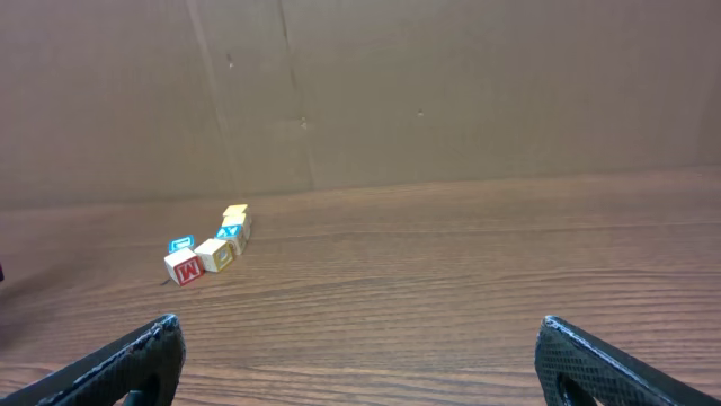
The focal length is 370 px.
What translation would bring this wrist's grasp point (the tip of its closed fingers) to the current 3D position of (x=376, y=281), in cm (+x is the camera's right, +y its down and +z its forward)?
(2.2, 5.3, 31.0)

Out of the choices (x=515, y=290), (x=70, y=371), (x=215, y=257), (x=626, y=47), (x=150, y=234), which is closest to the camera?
(x=70, y=371)

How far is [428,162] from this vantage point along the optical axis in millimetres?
607

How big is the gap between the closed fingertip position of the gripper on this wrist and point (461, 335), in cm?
25.9

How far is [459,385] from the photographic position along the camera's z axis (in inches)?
10.97

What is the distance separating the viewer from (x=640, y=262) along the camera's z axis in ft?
1.24

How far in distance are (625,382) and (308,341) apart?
306 millimetres

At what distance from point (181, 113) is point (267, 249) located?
0.31m

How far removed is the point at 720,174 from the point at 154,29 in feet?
2.88

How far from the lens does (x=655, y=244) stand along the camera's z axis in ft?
1.31

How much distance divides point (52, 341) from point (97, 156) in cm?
42.2

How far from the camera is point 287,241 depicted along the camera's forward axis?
50.5cm

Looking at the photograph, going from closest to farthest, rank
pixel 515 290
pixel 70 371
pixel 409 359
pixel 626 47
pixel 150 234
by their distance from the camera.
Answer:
pixel 70 371
pixel 409 359
pixel 515 290
pixel 626 47
pixel 150 234

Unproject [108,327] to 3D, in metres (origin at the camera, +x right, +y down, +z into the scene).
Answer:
(-0.266, 0.135, 0.388)

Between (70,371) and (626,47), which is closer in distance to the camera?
(70,371)

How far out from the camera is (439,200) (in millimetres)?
562

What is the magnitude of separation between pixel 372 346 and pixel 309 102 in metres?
0.40

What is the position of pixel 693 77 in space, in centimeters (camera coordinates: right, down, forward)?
(47.0, -17.4, 50.6)

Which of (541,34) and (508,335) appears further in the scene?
(541,34)

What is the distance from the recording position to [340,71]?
562 mm

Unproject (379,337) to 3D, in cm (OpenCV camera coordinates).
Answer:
(2.0, 12.3, 33.1)

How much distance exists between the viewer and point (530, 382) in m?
0.27

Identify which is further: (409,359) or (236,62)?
(236,62)

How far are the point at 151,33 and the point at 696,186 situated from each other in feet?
2.74

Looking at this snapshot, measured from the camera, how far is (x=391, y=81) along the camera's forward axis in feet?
1.83

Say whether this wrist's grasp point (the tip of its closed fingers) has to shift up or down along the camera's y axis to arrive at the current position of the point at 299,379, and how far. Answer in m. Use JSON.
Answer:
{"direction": "down", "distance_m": 0.113}

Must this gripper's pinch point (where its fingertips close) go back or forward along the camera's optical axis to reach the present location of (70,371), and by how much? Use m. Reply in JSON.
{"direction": "back", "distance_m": 0.031}
